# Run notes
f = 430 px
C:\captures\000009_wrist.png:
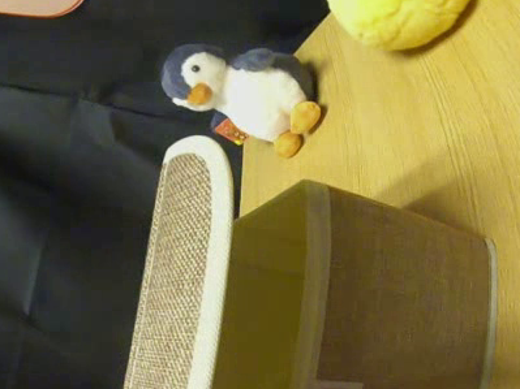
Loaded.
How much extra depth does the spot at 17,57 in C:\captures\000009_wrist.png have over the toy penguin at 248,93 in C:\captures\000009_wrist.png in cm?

by 28.2 centimetres

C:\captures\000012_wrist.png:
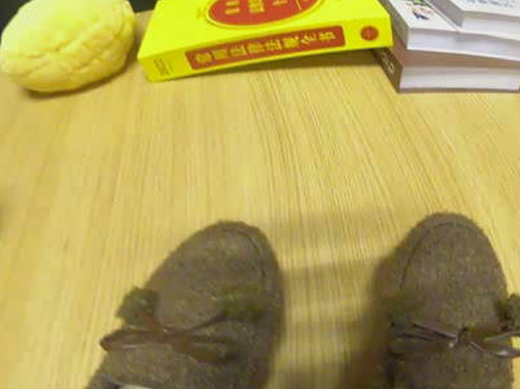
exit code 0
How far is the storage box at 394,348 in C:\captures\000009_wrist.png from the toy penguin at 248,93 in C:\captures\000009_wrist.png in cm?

roughly 42.7 centimetres

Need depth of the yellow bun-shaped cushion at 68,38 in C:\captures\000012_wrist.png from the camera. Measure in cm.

It's 38.9 centimetres away.

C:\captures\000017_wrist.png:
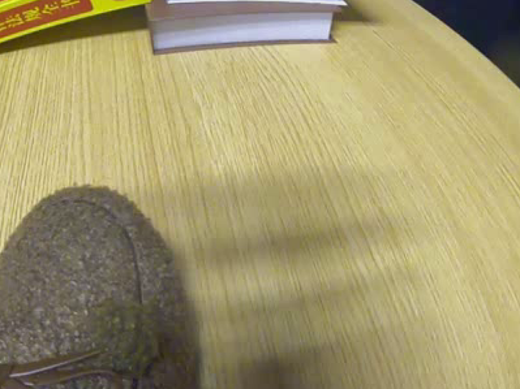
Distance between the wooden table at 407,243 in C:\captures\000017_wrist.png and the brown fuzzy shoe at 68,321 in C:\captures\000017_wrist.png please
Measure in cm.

The distance is about 17.8 centimetres.

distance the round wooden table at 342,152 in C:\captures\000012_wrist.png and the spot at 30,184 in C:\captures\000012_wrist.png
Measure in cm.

About 29.0 centimetres, straight-line.

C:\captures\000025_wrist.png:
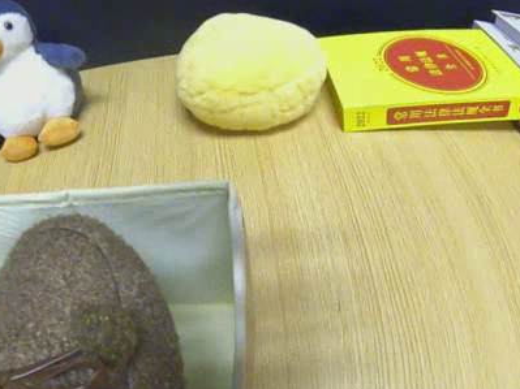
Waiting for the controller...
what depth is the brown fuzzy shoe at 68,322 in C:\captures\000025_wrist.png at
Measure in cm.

About 13.2 centimetres.

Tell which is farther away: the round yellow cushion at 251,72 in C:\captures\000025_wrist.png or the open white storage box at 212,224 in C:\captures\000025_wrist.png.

The round yellow cushion.

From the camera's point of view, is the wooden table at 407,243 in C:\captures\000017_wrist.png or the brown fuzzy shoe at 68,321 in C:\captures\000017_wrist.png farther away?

The wooden table is deeper.

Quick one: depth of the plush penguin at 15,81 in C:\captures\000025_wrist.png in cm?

41.1 centimetres or so.

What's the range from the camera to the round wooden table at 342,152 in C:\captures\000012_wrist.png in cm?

I'd estimate 35.9 centimetres.

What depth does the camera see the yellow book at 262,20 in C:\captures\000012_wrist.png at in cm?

About 41.2 centimetres.

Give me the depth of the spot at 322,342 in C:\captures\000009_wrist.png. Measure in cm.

Somewhere near 17.0 centimetres.

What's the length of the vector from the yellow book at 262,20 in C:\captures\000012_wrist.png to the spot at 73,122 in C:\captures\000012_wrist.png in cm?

Roughly 23.6 centimetres in a straight line.

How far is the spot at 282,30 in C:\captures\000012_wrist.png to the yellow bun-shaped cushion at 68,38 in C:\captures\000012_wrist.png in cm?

Roughly 21.8 centimetres in a straight line.

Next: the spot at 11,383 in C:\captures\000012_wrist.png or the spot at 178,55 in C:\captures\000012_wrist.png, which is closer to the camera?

The spot at 11,383 in C:\captures\000012_wrist.png, it seems.

